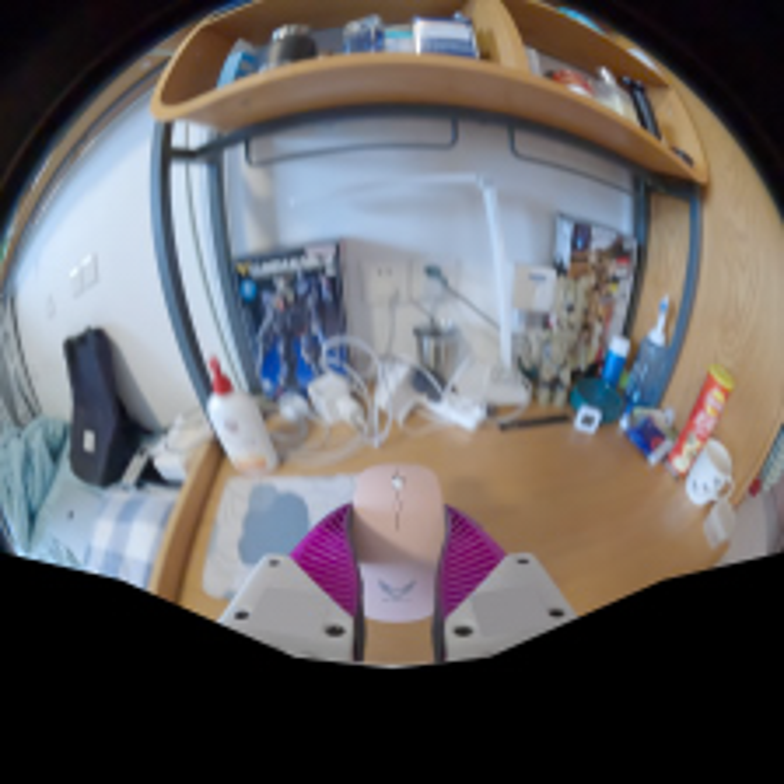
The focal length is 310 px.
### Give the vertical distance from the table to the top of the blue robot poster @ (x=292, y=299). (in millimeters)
294 millimeters.

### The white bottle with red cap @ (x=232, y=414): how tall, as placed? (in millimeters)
158 millimeters.

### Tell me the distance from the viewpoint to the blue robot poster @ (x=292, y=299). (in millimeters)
497 millimeters.

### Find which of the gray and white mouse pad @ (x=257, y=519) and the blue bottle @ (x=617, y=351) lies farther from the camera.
The blue bottle.

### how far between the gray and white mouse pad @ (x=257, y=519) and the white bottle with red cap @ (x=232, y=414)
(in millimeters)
157 millimeters.

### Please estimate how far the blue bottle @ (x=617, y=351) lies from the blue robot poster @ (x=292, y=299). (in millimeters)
675 millimeters.

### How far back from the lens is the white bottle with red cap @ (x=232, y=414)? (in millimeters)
388 millimeters.

